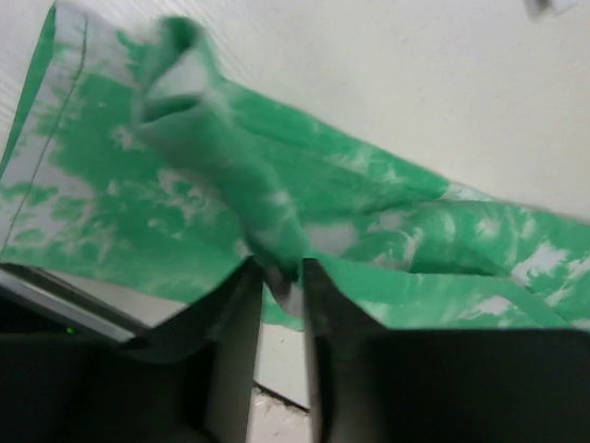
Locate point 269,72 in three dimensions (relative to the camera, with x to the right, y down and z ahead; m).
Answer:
(-0.015, -0.091, 0.252)

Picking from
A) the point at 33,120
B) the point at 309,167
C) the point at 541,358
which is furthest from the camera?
the point at 309,167

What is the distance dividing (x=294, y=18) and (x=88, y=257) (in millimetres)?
186

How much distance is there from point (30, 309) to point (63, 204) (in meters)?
0.07

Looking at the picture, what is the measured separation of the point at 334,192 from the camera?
11.76 inches

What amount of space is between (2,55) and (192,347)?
209 mm

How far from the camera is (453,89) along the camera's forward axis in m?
0.31

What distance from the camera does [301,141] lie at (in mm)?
273

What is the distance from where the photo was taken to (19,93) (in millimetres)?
208

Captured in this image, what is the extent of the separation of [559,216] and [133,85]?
0.40m

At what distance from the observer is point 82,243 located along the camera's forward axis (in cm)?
24.1

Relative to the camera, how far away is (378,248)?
30.0 cm

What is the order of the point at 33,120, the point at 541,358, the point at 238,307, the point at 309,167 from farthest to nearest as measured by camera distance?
the point at 309,167 > the point at 33,120 > the point at 238,307 > the point at 541,358

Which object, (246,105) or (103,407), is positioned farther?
(246,105)

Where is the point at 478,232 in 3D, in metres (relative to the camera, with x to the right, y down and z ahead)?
(0.151, 0.009, 0.339)

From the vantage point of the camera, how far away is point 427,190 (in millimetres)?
327

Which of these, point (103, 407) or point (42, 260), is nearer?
point (103, 407)

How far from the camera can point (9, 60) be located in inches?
7.95

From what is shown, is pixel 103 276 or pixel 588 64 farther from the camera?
pixel 588 64

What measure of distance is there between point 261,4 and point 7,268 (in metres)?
0.21

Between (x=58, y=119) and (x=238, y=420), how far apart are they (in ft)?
0.65

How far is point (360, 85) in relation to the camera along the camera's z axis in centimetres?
27.7

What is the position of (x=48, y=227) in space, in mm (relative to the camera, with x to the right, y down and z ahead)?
(-138, 3, 232)
